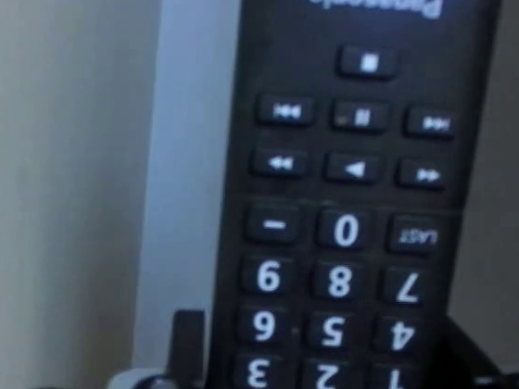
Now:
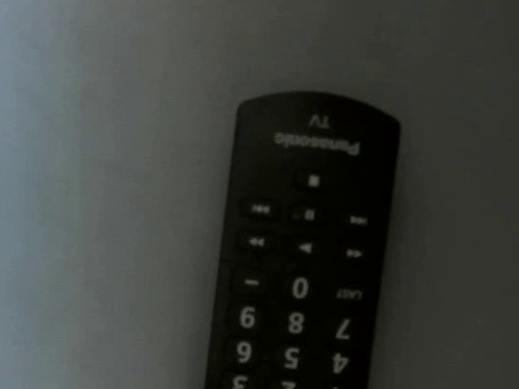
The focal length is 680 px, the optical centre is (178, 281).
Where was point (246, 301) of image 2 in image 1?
moved
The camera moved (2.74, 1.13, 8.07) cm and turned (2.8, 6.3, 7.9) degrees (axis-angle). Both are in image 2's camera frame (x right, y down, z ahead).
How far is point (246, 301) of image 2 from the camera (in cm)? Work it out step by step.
In image 1: it moved, so can't triangulate
Depth ≈ 20.6 cm
